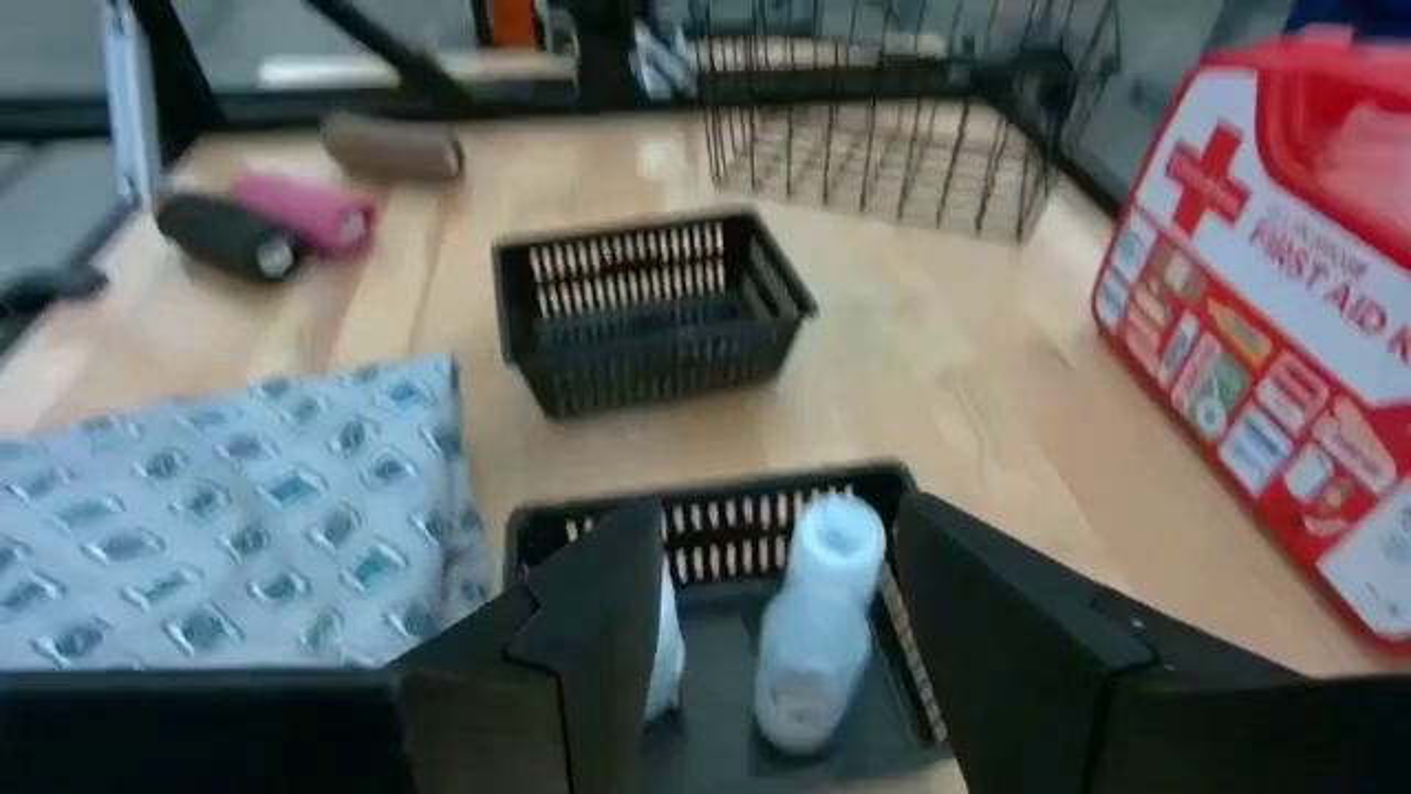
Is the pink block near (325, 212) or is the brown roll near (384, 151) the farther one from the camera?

Probably the brown roll.

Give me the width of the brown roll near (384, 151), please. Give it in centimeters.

Around 4.6 centimeters across.

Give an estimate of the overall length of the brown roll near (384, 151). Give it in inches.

It measures roughly 4.5 inches.

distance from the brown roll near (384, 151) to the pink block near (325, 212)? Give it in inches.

It's about 4.2 inches.

